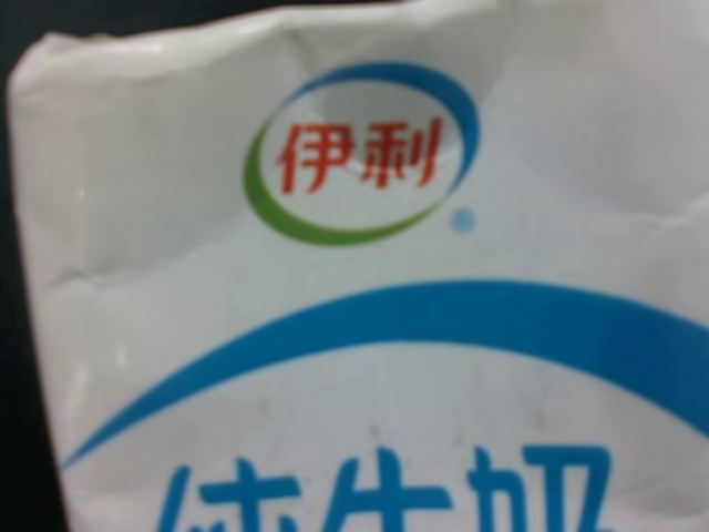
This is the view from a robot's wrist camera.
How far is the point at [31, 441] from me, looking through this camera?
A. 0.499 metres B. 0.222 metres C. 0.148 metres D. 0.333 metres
D
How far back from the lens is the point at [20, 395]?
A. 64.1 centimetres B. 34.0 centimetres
B
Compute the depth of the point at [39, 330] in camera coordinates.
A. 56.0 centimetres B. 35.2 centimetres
B
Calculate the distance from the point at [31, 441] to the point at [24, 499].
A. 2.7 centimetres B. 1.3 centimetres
A
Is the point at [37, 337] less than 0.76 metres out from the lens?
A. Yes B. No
A
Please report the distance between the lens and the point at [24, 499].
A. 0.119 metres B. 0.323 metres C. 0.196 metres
B
